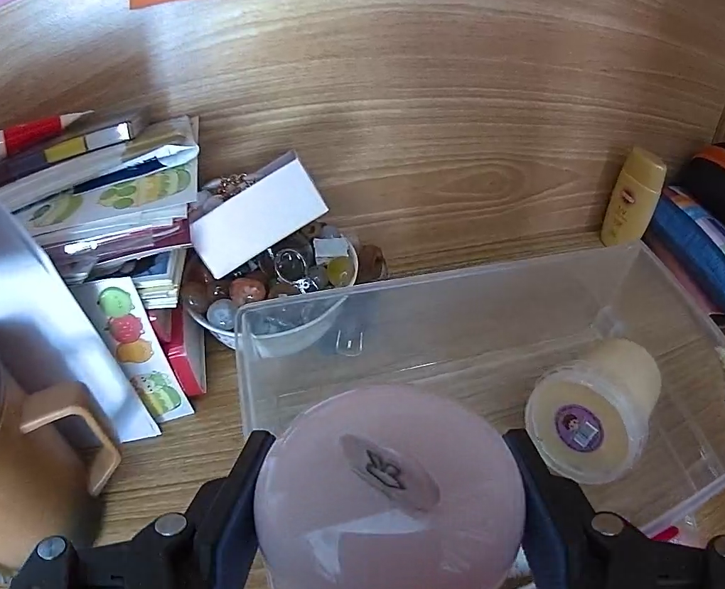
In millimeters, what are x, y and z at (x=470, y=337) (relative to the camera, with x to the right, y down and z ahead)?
(68, 26, 266)

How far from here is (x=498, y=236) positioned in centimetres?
36.9

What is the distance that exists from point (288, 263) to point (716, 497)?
30.9 centimetres

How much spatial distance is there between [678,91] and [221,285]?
0.42 m

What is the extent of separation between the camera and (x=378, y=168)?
300mm

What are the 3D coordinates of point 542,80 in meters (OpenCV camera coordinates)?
(0.131, -0.164, 0.280)

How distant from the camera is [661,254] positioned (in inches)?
13.74

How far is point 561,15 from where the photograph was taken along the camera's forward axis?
0.24m

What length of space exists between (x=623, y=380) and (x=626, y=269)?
11.6cm

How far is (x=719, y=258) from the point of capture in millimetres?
272

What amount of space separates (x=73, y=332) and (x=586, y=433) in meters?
0.25

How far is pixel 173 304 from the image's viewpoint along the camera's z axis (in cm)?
19.6

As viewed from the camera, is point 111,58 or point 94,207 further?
point 111,58

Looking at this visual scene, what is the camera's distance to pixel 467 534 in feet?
0.24

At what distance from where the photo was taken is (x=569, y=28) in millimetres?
253

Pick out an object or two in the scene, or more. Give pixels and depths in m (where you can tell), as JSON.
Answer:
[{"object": "yellow tube", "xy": [633, 196], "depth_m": 0.325}, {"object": "cream jar", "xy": [594, 420], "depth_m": 0.182}, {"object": "clear plastic bin", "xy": [687, 372]}, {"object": "round pink jar", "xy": [388, 519], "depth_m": 0.075}]

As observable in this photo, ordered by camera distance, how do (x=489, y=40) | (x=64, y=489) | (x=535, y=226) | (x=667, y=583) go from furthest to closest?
(x=535, y=226)
(x=489, y=40)
(x=64, y=489)
(x=667, y=583)

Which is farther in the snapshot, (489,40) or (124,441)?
(489,40)
